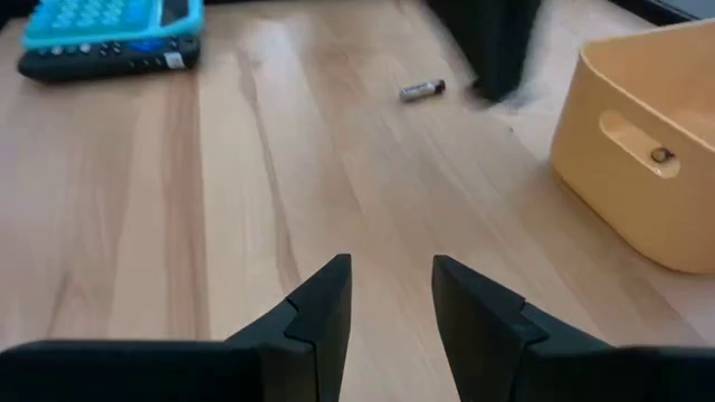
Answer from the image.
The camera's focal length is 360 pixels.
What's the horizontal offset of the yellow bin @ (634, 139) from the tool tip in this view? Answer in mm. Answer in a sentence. The side offset from the fingertips to the yellow bin @ (634, 139) works out to 203 millimetres right.
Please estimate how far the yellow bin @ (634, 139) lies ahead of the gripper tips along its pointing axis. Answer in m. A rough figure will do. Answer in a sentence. Projected onto the approach axis, the distance from the fingertips to the yellow bin @ (634, 139) comes to 0.18 metres.
